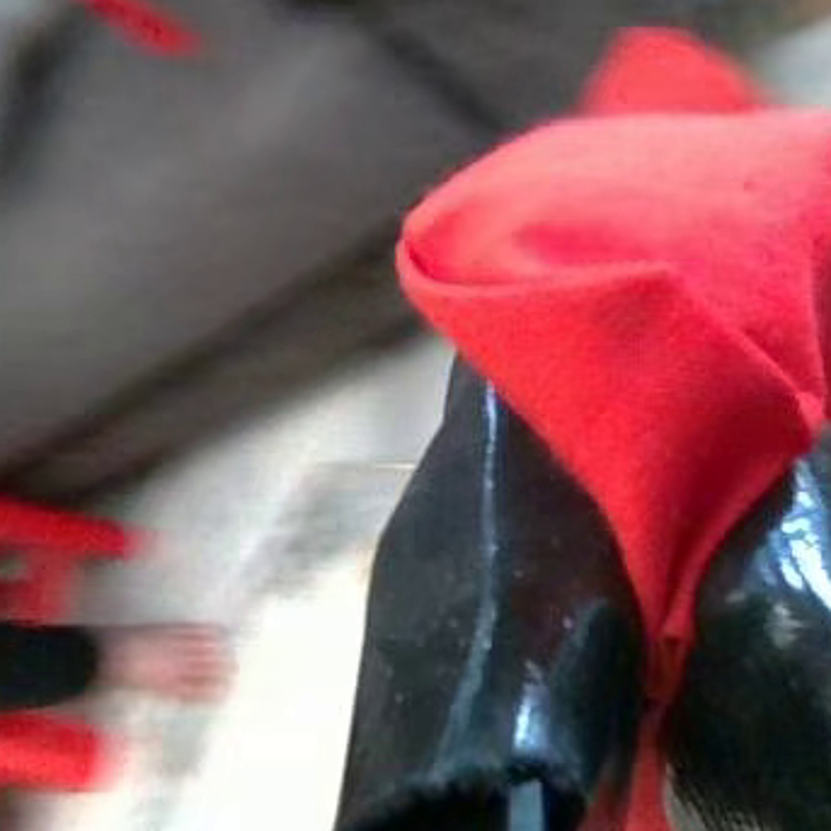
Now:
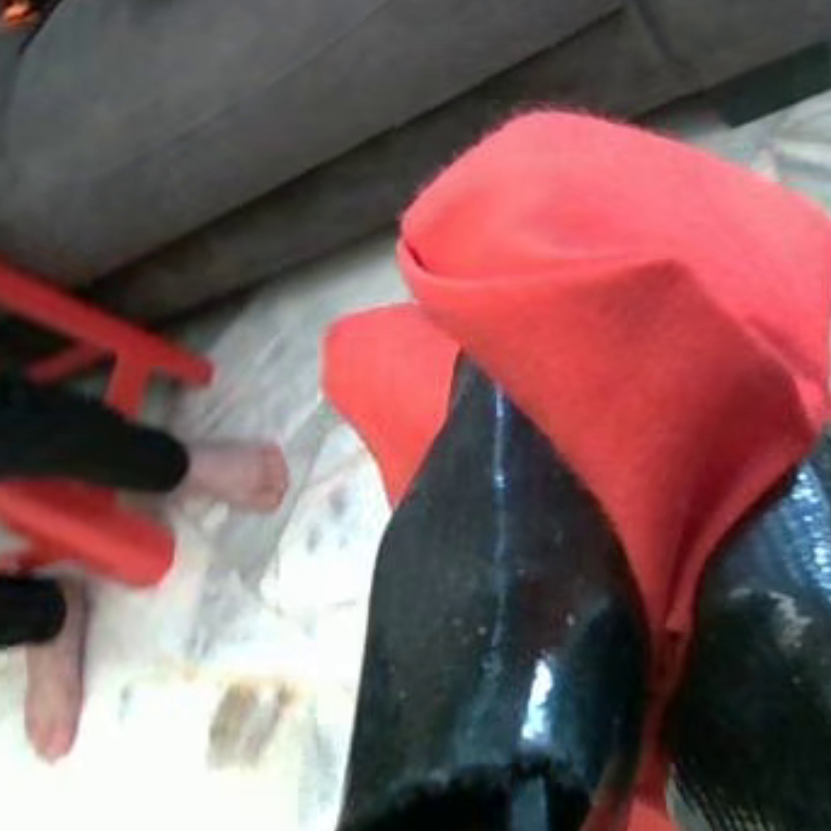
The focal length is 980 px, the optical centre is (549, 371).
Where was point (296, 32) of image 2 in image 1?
[148, 226]
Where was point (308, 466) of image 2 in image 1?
[236, 645]
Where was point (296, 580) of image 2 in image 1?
[230, 776]
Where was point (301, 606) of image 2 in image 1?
[235, 807]
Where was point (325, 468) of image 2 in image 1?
[252, 648]
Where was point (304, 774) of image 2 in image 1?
out of view
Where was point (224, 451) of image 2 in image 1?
[147, 638]
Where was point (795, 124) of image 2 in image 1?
hidden
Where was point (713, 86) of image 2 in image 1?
hidden
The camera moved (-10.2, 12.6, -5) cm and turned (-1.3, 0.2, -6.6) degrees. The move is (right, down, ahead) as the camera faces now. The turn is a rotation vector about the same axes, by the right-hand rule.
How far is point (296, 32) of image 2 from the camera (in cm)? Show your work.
Match in image 1: (148, 226)
Lens distortion: small
With the camera's turn undone = (148, 226) rotated by (1.3, -0.2, 6.6) degrees = (163, 157)
Parallax in x = 163 - 296 = -133 px
Pixels from centre = 163 - 549 = -386 px
Depth = (focal length × move right - pixels from centre × move ahead) / parallax = (980 × (-10.2) - (-386) × (-5)) / (-133) = (-9996 - 1930) / (-133) = -11926 / (-133) = 89.7 cm
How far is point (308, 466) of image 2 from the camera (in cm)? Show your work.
Match in image 1: (236, 645)
Lens distortion: small
With the camera's turn undone = (236, 645) rotated by (1.3, -0.2, 6.6) degrees = (206, 584)
Parallax in y = 584 - 466 = 118 px
Pixels from centre = 584 - 371 = 213 px
Depth = (focal length × move down - pixels from centre × move ahead) / parallax = (980 × 12.6 - 213 × (-5)) / 118 = (12348 - (-1065)) / 118 = 13413 / 118 = 113.7 cm
